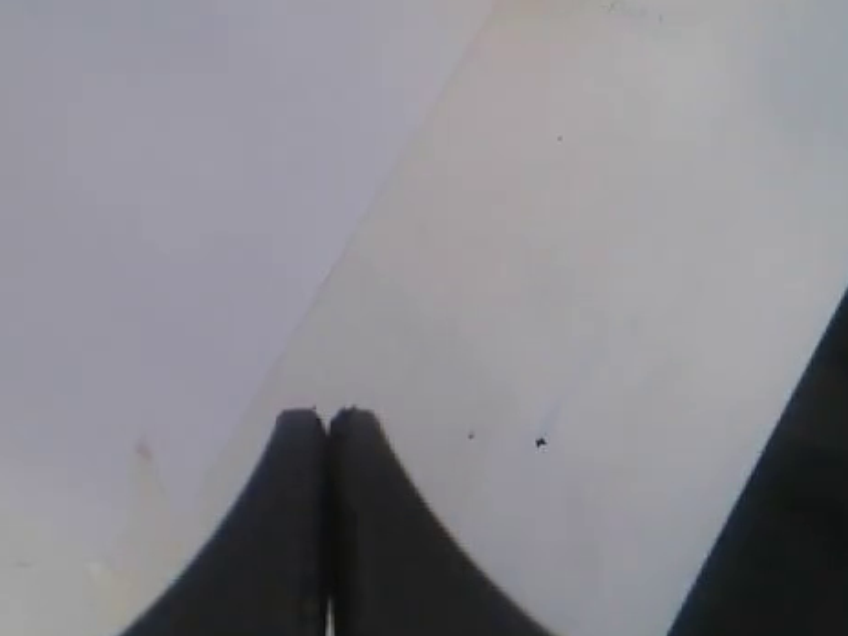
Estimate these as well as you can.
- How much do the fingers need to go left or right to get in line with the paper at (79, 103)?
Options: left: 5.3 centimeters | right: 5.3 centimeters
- left: 5.3 centimeters
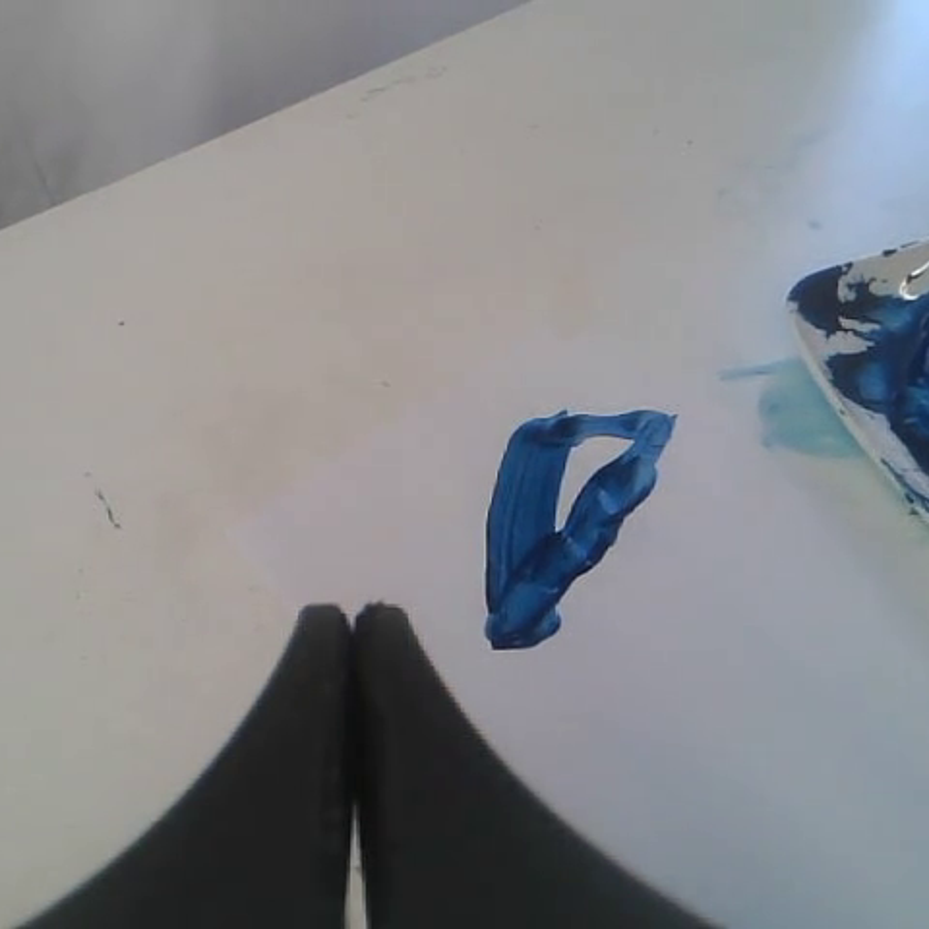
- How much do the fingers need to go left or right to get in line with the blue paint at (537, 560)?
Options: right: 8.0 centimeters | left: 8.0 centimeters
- right: 8.0 centimeters
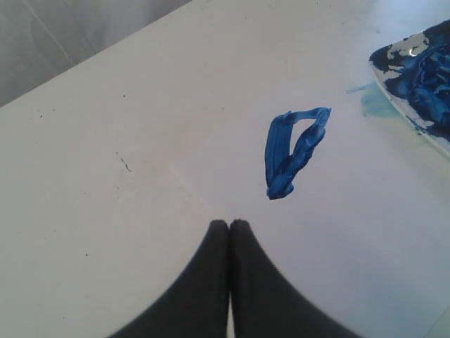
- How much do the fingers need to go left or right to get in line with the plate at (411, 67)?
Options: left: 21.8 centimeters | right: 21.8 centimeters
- right: 21.8 centimeters
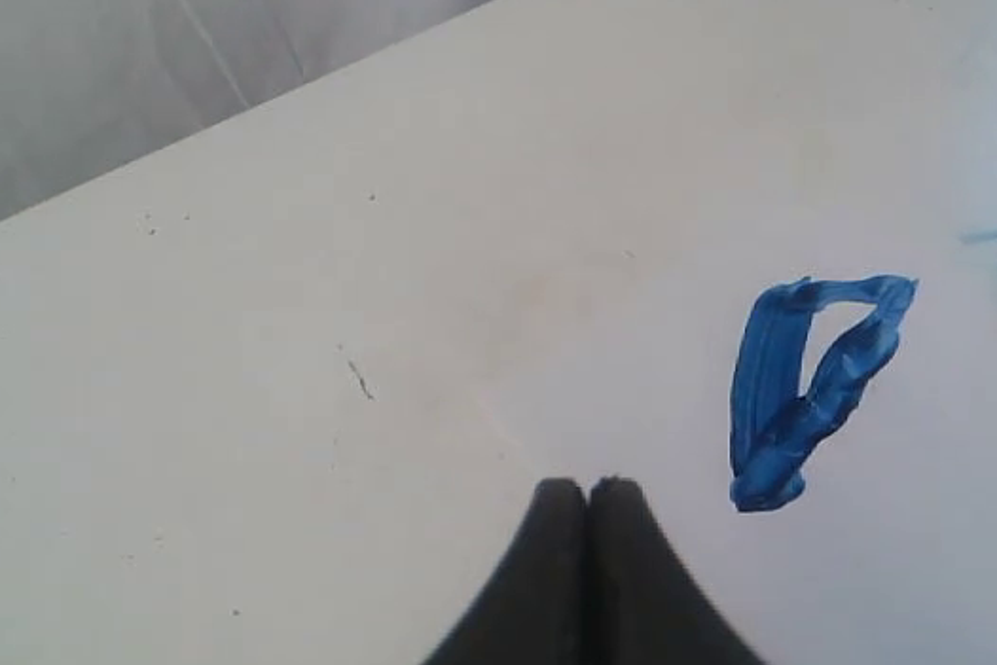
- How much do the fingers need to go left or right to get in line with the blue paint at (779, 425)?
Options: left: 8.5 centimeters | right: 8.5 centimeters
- right: 8.5 centimeters
